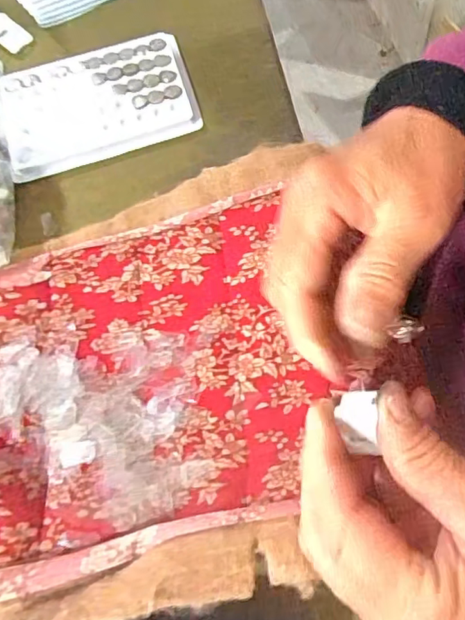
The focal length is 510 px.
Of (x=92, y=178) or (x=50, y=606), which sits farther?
(x=92, y=178)

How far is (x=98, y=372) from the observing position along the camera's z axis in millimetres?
308

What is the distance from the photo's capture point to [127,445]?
11.53 inches

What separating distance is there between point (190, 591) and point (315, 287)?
14.3 cm

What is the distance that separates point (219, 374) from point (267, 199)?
0.359 ft

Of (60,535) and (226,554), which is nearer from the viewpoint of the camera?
(226,554)

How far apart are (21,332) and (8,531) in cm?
10.1

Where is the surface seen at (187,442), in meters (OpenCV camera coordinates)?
(-0.020, 0.066, 0.289)

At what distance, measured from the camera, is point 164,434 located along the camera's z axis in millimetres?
292

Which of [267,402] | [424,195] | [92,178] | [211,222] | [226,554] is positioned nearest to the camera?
[424,195]

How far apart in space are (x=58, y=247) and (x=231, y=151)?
0.407ft

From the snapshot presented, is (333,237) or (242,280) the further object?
(242,280)

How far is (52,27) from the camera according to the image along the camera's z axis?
0.41 metres

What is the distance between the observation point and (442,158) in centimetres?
20.0

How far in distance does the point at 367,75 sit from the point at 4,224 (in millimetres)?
1195

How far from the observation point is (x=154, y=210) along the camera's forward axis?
329 millimetres

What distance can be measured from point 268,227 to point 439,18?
99.3 cm

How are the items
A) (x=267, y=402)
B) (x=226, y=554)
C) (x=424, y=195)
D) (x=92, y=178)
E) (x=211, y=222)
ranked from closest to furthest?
(x=424, y=195) < (x=226, y=554) < (x=267, y=402) < (x=211, y=222) < (x=92, y=178)

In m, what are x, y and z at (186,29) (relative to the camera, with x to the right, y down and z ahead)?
(-0.035, -0.219, 0.385)

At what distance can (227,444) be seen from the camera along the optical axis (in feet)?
0.93

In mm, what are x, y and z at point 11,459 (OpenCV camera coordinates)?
(-107, 72, 298)

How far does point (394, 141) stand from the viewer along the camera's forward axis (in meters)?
0.21

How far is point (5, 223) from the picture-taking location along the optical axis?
348 millimetres
